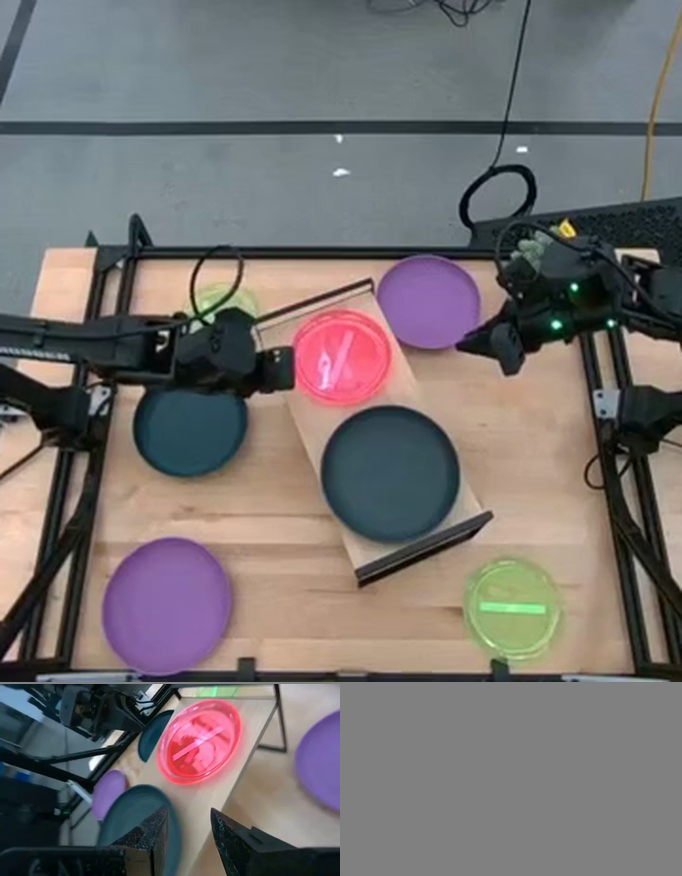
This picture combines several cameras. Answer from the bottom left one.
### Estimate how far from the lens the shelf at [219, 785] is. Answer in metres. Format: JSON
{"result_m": 0.250}

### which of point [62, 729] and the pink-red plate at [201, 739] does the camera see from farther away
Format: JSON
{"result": "point [62, 729]"}

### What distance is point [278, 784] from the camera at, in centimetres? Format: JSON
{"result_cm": 33.3}

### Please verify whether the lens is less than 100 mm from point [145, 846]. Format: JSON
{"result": true}

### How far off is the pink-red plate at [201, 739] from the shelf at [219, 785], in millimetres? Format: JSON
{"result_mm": 93}

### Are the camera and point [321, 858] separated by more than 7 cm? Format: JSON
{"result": false}

